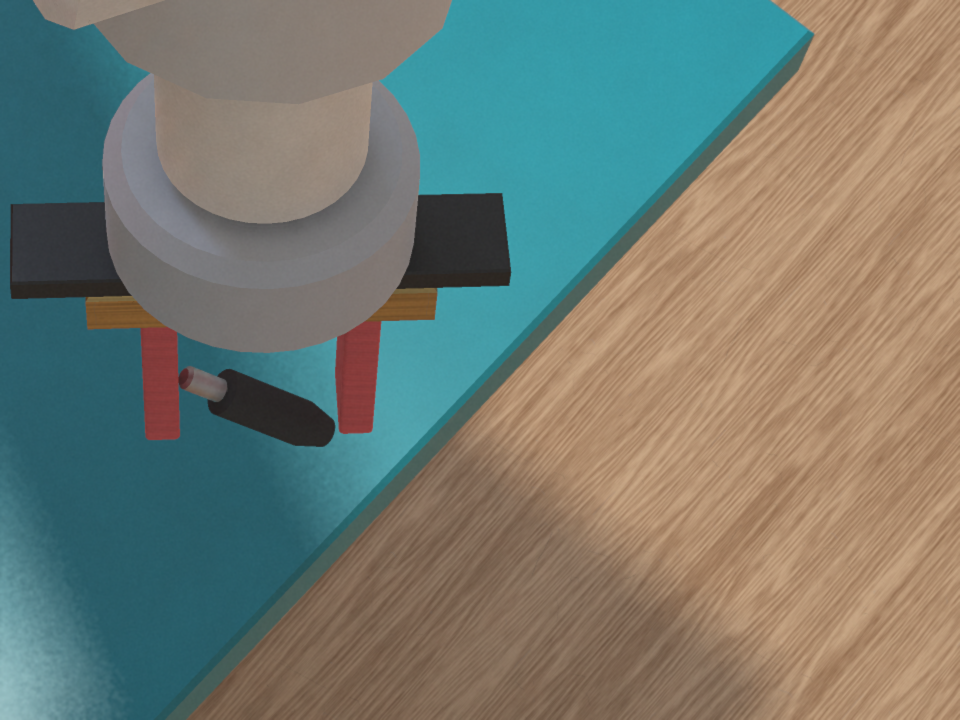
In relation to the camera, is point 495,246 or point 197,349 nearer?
point 495,246

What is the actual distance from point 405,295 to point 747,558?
38.81 inches

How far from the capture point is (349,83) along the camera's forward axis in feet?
1.589

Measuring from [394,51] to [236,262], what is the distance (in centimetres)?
6.9

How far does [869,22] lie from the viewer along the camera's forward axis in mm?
1703

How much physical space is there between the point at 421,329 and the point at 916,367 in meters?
0.802

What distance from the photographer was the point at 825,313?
5.295 ft

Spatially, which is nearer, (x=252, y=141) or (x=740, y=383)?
(x=252, y=141)

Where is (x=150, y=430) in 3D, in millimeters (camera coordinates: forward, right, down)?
(617, -74, 16)

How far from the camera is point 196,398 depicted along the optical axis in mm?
833

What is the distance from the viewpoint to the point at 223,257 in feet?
1.754

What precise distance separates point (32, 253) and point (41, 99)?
0.311m

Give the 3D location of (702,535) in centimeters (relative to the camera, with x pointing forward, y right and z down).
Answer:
(154.5, 12.5, 9.8)

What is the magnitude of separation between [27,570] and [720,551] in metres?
0.787

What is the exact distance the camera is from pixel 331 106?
514 mm

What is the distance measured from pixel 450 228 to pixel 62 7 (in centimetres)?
15.8

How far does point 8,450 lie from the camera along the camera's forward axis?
819 millimetres

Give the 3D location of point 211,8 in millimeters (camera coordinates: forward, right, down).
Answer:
(462, -45, -59)

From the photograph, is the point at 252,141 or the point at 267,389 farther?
the point at 267,389

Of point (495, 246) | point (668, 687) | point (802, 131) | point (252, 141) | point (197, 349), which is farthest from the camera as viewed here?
point (802, 131)

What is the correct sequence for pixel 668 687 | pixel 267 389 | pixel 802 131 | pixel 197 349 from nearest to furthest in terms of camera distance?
pixel 267 389 < pixel 197 349 < pixel 668 687 < pixel 802 131

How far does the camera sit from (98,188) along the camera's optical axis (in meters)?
0.859

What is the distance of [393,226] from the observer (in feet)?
1.790
